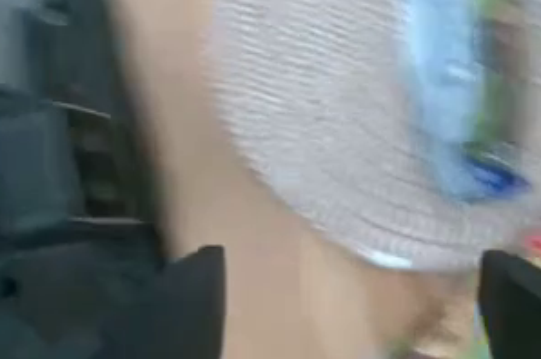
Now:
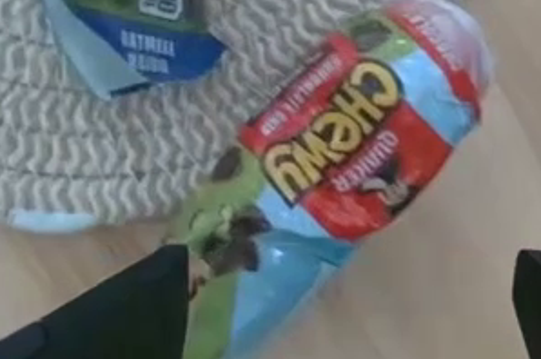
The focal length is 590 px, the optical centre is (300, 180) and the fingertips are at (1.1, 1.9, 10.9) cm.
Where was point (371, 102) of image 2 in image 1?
out of view
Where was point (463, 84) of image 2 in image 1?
out of view
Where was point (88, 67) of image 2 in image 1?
[444, 178]
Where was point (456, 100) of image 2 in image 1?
out of view
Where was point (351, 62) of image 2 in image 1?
out of view
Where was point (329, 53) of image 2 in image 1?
out of view
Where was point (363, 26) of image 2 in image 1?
out of view
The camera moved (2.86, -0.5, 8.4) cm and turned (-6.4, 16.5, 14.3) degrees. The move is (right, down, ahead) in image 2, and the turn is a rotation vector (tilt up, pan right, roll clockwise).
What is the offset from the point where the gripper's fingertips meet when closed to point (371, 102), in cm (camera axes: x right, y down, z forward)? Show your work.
Match in image 1: out of view, so can't triangulate
Estimated depth ≈ 10.4 cm
Right of the camera = (x − centre x) × depth ÷ focal length = (371 − 300) × 10.4 ÷ 590 = 1.3 cm
Down from the camera = (y − centre y) × depth ÷ focal length = (102 − 180) × 10.4 ÷ 590 = -1.4 cm
Offset = (right, down, depth) − fingertips = (1.3, -1.4, 10.4) − (1.1, 1.9, 10.9) = (0.2, -3.3, -0.5) cm
If I closed now, would that point be between the fingertips? no
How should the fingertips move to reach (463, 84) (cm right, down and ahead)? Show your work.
Match in image 1: out of view, so can't triangulate
Estimated depth ≈ 10.4 cm
Right of the camera = (x − centre x) × depth ÷ focal length = (463 − 300) × 10.4 ÷ 590 = 2.9 cm
Down from the camera = (y − centre y) × depth ÷ focal length = (84 − 180) × 10.4 ÷ 590 = -1.7 cm
Offset = (right, down, depth) − fingertips = (2.9, -1.7, 10.4) − (1.1, 1.9, 10.9) = (1.8, -3.6, -0.5) cm
If I closed now, would that point be between the fingertips? no
